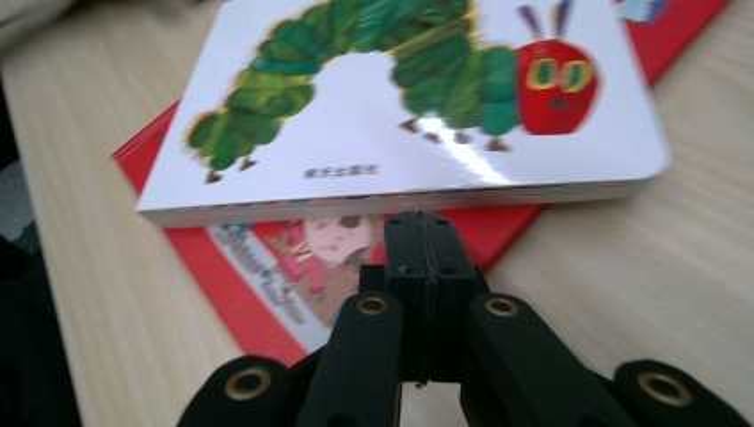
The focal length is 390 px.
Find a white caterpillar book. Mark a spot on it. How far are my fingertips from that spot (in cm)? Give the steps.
Where the fingertips would meet: at (407, 235), depth ≈ 11.2 cm
White caterpillar book: at (367, 105), depth ≈ 14.2 cm
Forward = object depth - fingertip depth = 14.2 - 11.2 = 3.0 cm
Right of the fingertips ≈ -1.2 cm
Down from the fingertips ≈ -4.6 cm
Straight-line distance = sqrt(forward^2 + right^2 + down^2) = sqrt(3.0^2 + (-1.2)^2 + (-4.6)^2) = 5.6 cm
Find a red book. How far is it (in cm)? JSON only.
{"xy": [272, 271], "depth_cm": 13.5}
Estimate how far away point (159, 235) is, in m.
0.17
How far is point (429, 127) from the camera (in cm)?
13.0
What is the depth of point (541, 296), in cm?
11.8
